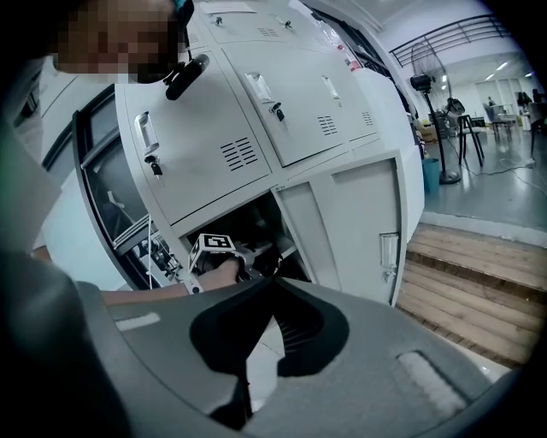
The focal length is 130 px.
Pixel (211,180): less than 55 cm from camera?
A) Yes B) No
A
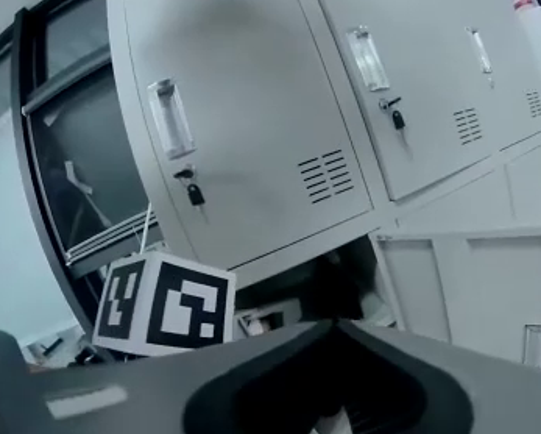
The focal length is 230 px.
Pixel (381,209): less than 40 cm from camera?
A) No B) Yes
B
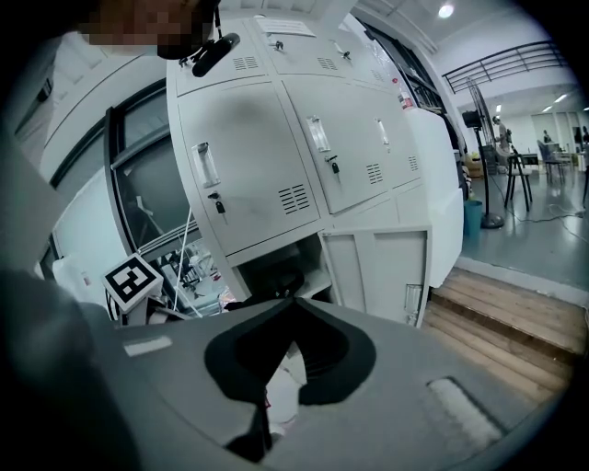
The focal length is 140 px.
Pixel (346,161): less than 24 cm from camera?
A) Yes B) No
B
